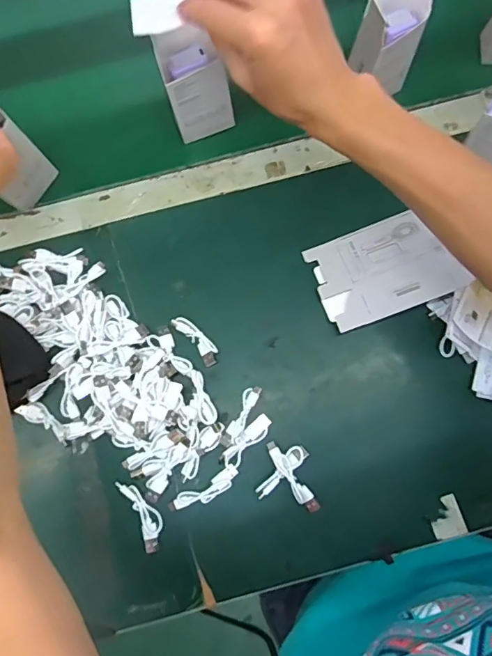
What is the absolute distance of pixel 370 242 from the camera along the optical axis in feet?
1.680

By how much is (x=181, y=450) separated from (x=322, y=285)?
0.217 m

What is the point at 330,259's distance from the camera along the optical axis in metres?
0.514

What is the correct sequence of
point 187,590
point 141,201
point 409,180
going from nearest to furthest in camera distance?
point 409,180 < point 187,590 < point 141,201

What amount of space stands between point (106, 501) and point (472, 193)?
41.5 cm

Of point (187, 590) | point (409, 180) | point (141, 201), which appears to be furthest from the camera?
point (141, 201)

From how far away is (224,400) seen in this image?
1.625 ft

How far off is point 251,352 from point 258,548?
0.190 metres

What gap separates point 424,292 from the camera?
1.600 feet

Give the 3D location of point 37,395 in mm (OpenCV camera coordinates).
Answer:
(-209, 67, 493)

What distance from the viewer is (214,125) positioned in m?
0.546

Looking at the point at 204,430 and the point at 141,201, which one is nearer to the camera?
the point at 204,430

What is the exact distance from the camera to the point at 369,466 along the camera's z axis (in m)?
0.486

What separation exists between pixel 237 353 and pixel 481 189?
268mm

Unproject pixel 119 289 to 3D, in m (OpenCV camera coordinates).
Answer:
(-0.134, -0.041, 0.522)

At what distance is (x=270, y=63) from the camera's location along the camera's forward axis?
0.350m

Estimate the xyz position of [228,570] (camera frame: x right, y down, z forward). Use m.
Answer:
(-0.017, 0.231, 0.468)

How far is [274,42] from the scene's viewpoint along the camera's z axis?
338 millimetres

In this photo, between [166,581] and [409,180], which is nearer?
[409,180]

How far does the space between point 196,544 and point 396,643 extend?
0.222 metres

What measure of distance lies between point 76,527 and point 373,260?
396mm

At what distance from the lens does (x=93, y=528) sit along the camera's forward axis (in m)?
0.474
